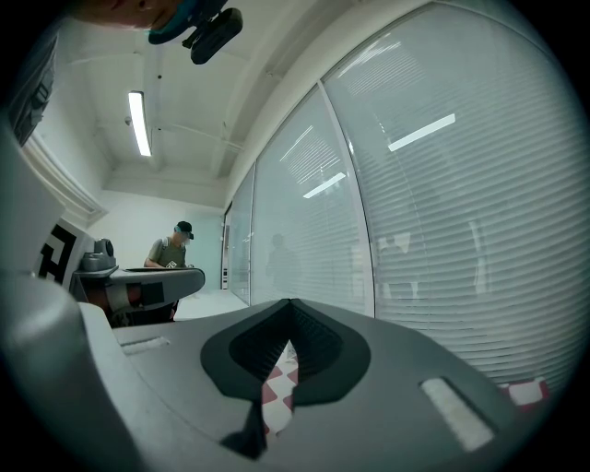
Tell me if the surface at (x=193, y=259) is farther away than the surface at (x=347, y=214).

Yes

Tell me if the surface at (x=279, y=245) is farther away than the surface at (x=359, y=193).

Yes

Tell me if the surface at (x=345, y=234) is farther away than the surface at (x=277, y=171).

No

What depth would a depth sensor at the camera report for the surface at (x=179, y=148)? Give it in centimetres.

222.3 cm

